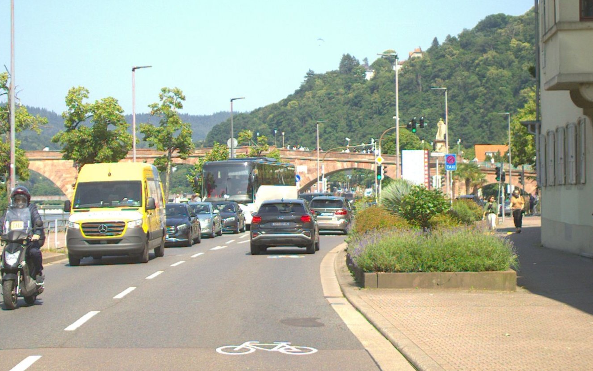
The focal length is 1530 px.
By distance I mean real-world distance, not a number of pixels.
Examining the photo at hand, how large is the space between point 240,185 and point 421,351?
2345 inches

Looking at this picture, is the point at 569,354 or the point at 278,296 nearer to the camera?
the point at 569,354

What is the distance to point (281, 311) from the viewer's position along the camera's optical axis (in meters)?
20.6

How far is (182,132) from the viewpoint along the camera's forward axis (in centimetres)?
7895

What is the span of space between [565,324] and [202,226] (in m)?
34.1

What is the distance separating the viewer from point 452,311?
19.7 meters

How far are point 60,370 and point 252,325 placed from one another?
499 centimetres

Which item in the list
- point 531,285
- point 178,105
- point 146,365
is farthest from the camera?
point 178,105

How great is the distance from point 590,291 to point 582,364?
10.9 meters

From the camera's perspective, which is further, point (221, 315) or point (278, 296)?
point (278, 296)

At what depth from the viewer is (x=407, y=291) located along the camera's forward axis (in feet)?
78.5

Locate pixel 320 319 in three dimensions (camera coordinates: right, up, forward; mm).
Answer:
(299, -1683, 19318)

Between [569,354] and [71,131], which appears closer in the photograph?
[569,354]

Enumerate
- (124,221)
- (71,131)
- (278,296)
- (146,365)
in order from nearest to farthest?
(146,365), (278,296), (124,221), (71,131)

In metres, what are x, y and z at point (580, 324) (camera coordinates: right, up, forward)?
(3.32, -1.61, 17.87)

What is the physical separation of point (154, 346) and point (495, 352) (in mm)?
3444

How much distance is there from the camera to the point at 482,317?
1882 centimetres

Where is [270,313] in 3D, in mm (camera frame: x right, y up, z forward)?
(-342, -1681, 20124)

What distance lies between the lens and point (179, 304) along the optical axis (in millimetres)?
21415

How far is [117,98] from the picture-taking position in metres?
67.4

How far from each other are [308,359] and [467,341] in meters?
2.18

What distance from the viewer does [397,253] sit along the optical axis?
24629 millimetres

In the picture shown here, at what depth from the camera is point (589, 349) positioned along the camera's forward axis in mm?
15115
